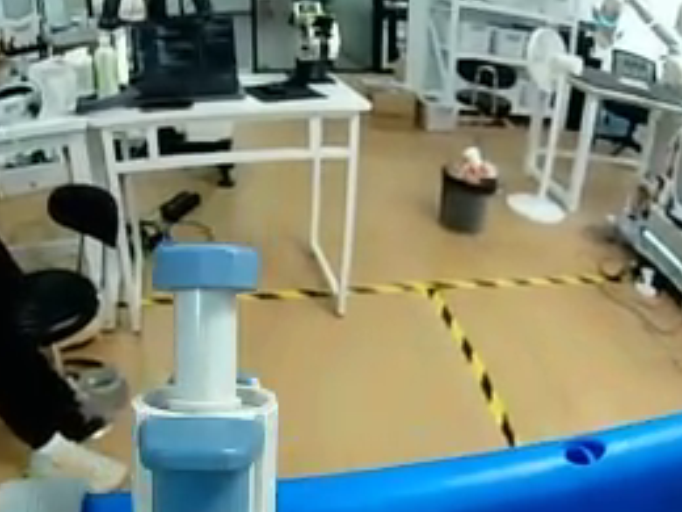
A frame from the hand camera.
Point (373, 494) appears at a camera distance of 0.12 m.
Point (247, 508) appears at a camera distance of 0.08 m.
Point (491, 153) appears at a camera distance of 3.70 m.
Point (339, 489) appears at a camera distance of 0.12 m.
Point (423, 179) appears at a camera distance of 3.13 m.
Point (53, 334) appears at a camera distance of 1.22 m.
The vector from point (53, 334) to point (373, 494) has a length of 1.31 m.
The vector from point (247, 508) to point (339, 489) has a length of 0.05 m.
